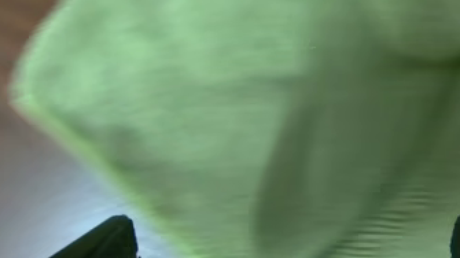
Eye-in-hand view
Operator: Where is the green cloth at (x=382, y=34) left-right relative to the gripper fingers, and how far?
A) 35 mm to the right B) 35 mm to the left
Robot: A
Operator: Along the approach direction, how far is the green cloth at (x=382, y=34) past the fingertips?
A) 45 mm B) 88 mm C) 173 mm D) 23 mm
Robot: B
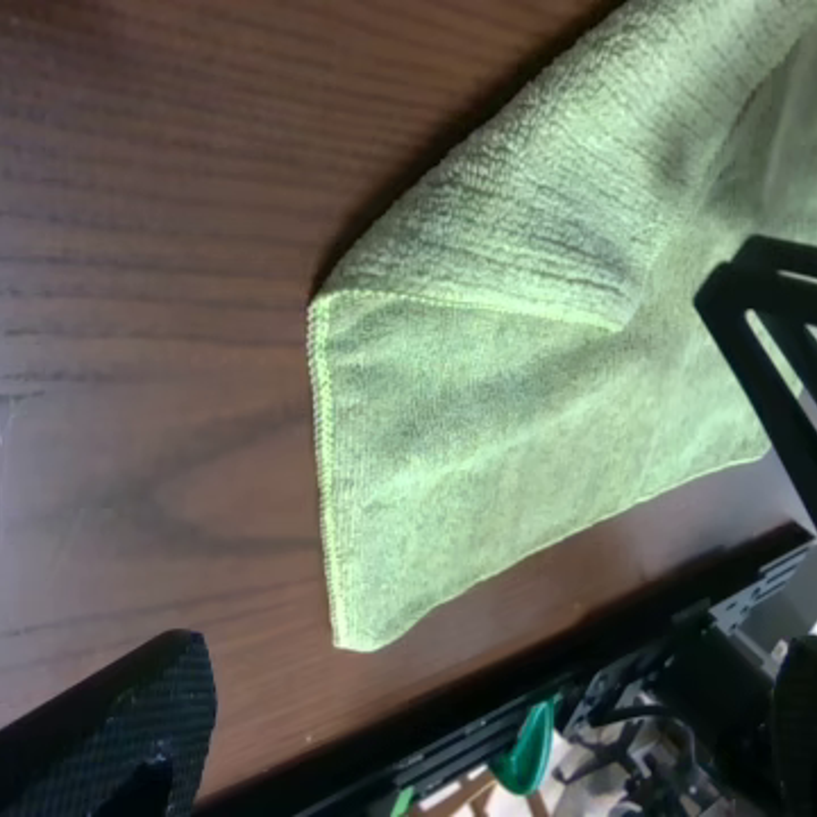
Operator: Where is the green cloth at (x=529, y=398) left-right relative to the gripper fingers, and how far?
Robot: 16 mm to the right
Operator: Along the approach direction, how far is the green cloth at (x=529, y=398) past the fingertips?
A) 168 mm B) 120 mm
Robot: A
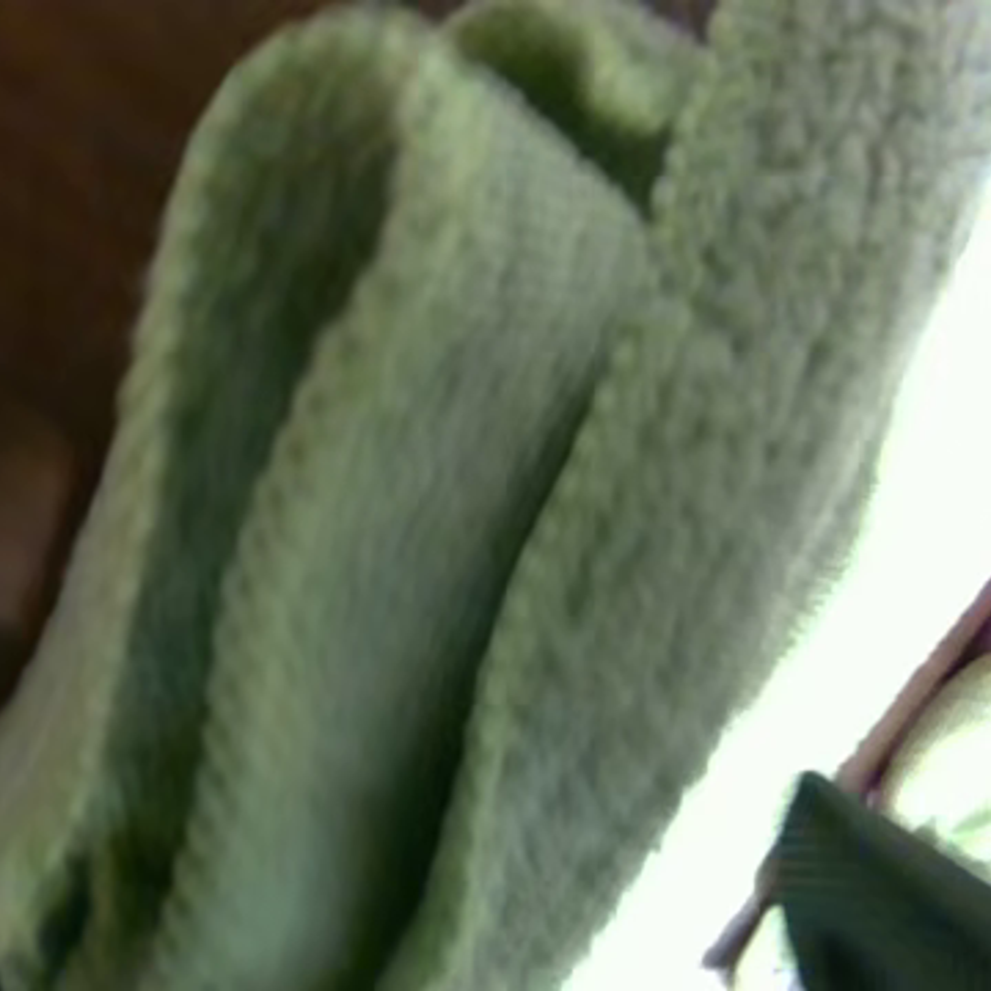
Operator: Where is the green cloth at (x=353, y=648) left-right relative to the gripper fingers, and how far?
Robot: 4 mm to the left
